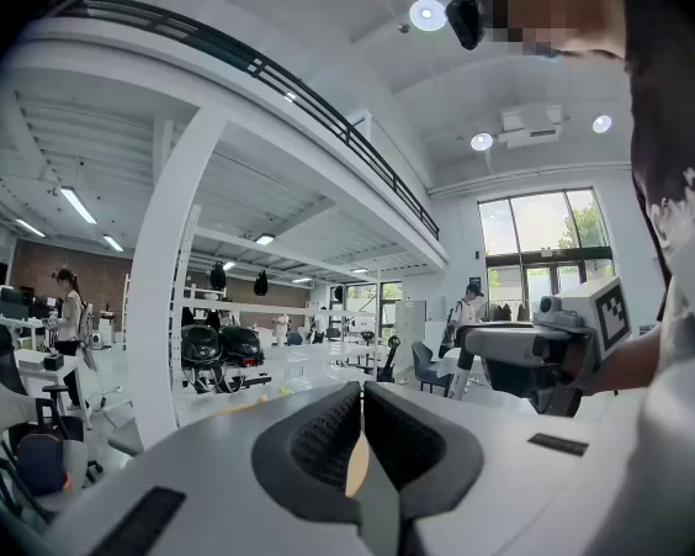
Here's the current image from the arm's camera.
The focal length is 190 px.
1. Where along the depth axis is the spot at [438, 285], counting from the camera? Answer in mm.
About 4366 mm
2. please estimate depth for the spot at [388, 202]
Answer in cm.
About 237.0 cm
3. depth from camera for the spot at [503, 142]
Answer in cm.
About 296.7 cm
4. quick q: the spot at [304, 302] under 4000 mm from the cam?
No
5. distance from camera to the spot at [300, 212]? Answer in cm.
About 262.2 cm
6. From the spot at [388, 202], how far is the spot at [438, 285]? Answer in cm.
About 289.6 cm
